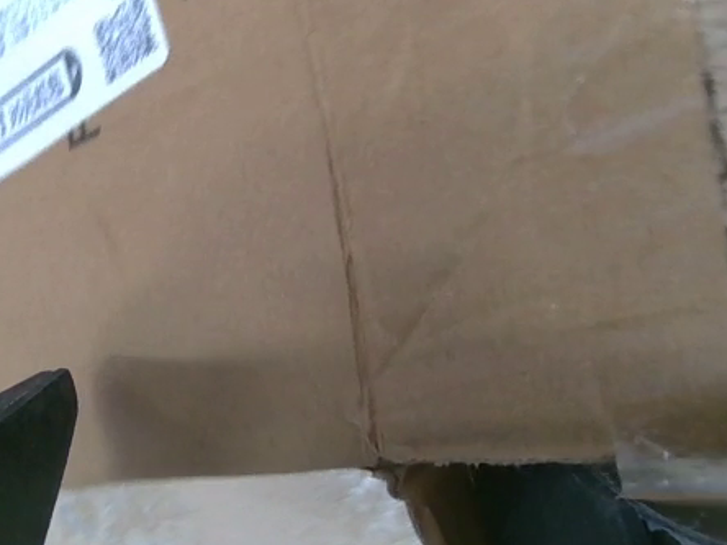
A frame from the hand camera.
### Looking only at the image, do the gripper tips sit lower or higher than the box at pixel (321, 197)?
lower

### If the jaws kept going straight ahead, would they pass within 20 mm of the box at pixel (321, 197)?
no

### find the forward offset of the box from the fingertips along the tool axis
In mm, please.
6

